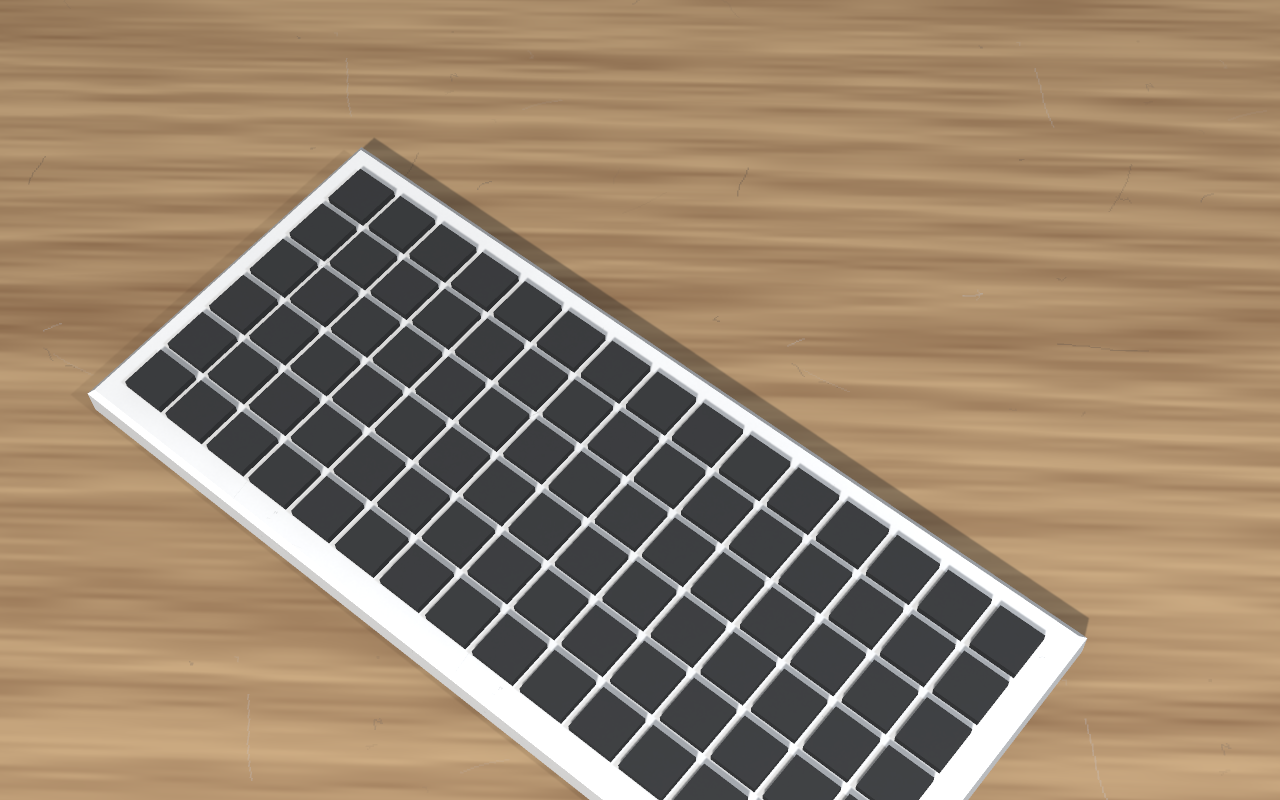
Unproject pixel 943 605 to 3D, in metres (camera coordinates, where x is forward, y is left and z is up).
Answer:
(0.601, -0.091, -0.062)

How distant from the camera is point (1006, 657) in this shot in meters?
0.591

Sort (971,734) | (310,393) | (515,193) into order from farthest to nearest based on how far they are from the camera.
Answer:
1. (515,193)
2. (310,393)
3. (971,734)

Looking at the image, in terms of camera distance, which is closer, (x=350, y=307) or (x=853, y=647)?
(x=853, y=647)

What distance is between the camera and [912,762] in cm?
57.5

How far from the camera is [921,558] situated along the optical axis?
609mm

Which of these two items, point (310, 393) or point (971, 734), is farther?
point (310, 393)

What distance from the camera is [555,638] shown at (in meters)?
0.601

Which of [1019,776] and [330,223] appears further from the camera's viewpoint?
[330,223]

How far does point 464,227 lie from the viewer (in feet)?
2.238

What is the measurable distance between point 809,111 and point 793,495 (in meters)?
0.168

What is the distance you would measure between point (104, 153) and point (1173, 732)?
41.8 cm

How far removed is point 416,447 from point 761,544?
0.374ft

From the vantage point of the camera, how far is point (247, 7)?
75.6 cm

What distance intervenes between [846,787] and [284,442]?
209 mm

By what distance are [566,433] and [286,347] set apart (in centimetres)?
9.8

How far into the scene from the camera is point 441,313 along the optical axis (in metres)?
0.660

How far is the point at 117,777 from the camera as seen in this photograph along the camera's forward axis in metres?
0.598

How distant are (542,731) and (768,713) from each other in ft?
0.218

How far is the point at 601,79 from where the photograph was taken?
732mm

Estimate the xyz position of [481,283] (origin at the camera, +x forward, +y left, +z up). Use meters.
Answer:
(0.666, 0.053, 0.039)

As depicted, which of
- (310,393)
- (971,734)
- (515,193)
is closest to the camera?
(971,734)

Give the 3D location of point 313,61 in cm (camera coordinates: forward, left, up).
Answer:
(74.1, 12.1, 12.5)
